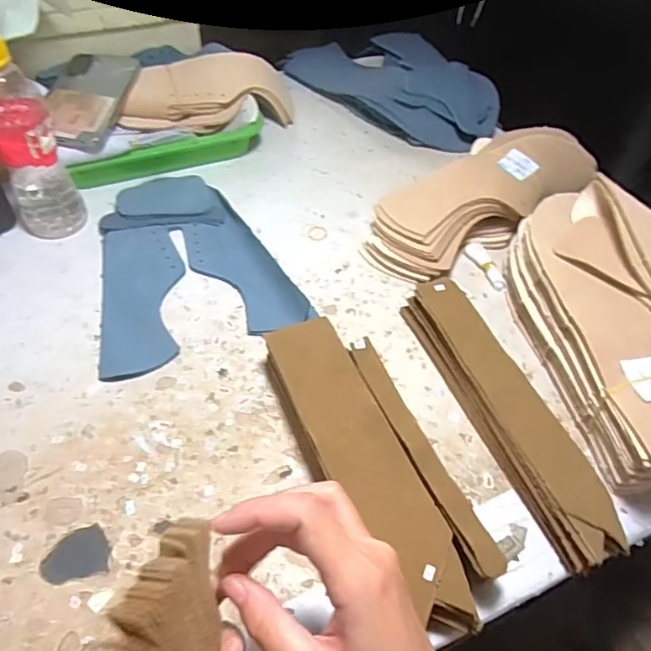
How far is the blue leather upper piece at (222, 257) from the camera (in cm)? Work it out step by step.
Opposite edges: (102, 314), (316, 314)
True size ~ 21.2 cm
Size in pixels = 316 - 102 = 214 px
Focal length ~ 530 px
Depth = focal length * true size / size in pixels = 530 * 21.2 / 214 = 52.5 cm
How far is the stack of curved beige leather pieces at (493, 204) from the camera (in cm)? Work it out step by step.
Opposite edges: (367, 260), (583, 147)
True size ~ 25.8 cm
Size in pixels = sqrt((583 - 367)**2 + (260 - 147)**2) = 244 px
Depth = focal length * true size / size in pixels = 530 * 25.8 / 244 = 56.0 cm
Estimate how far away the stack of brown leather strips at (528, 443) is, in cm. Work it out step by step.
Opposite edges: (424, 283), (607, 558)
True size ~ 26.1 cm
Size in pixels = sqrt((607 - 424)**2 + (558 - 283)**2) = 330 px
Depth = focal length * true size / size in pixels = 530 * 26.1 / 330 = 41.9 cm
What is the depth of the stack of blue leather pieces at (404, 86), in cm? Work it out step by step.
Opposite edges: (327, 44), (492, 136)
True size ~ 26.3 cm
Size in pixels = sqrt((492 - 327)**2 + (136 - 44)**2) = 189 px
Depth = focal length * true size / size in pixels = 530 * 26.3 / 189 = 73.8 cm
